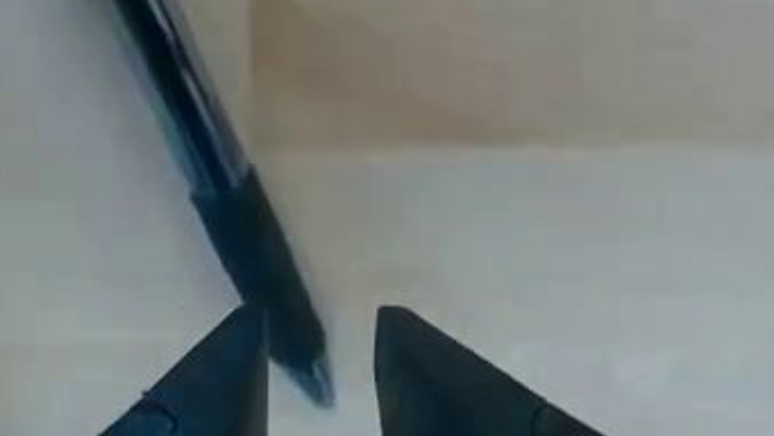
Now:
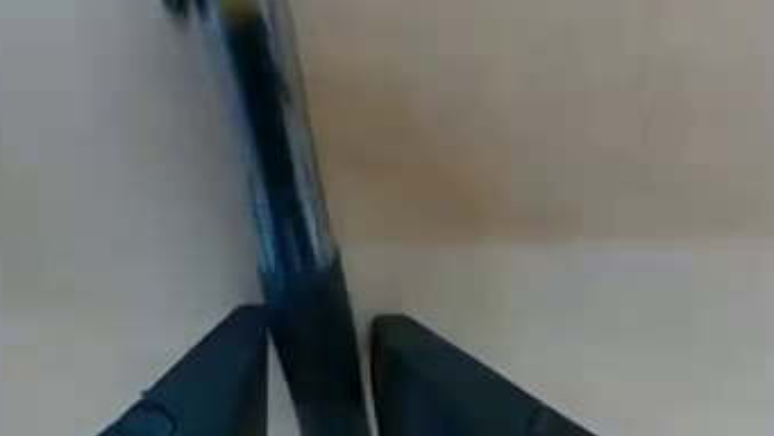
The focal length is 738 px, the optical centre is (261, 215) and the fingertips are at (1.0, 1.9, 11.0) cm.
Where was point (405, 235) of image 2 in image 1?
[346, 139]
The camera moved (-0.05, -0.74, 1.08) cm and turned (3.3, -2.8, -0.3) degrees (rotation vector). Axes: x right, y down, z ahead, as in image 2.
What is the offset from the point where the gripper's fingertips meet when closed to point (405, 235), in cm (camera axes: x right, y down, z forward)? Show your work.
Match in image 1: (346, 139)
Lens distortion: small
Corrected for the turn = (346, 139) rotated by (-3.3, 2.8, 0.3) degrees = (383, 182)
Parallax in y = 182 - 235 = -53 px
Pixels from centre = 182 - 215 = -33 px
Depth = (focal length · move down - pixels from centre · move ahead) / parallax = (738 · (-0.74) - (-33) · 1.08) / (-53) = (-546.12 - (-35.64)) / (-53) = -510.48 / (-53) = 9.6 cm
Right of the camera = (x - centre x) · depth / focal length = (405 - 261) · 9.6 / 738 = 1.9 cm
Down from the camera = (y - centre y) · depth / focal length = (235 - 215) · 9.6 / 738 = 0.3 cm
From the fingertips = (right, down, depth) - fingertips = (1.9, 0.3, 9.6) - (1.0, 1.9, 11.0) = (0.9, -1.6, -1.4) cm
Between the fingers? no
